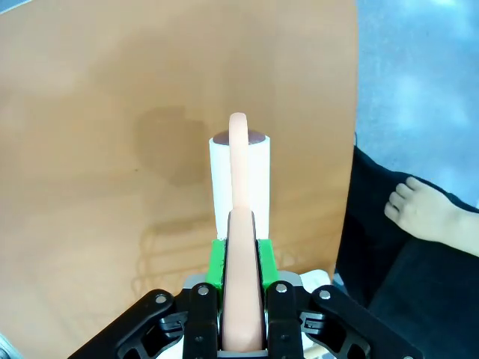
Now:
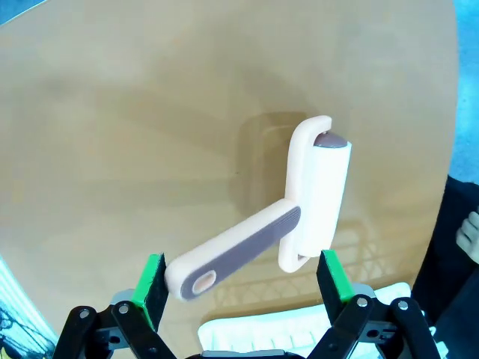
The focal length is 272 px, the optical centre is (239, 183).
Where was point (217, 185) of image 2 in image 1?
[123, 179]
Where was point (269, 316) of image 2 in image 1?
hidden
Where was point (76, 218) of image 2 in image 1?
[10, 213]
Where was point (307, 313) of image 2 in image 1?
hidden
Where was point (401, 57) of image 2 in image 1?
[293, 57]
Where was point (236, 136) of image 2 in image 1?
[136, 134]
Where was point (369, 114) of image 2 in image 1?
[259, 110]
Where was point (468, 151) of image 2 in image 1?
[406, 148]
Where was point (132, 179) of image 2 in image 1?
[53, 175]
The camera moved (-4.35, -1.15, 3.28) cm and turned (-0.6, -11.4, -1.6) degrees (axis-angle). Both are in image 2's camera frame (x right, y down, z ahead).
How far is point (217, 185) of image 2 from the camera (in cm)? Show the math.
Same point in image 1: (123, 179)
Lens distortion: too large to triangulate
Depth by eye: about 24.0 cm
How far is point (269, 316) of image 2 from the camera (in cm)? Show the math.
Same point in image 1: hidden, so can't triangulate
Depth by eye: about 31.3 cm
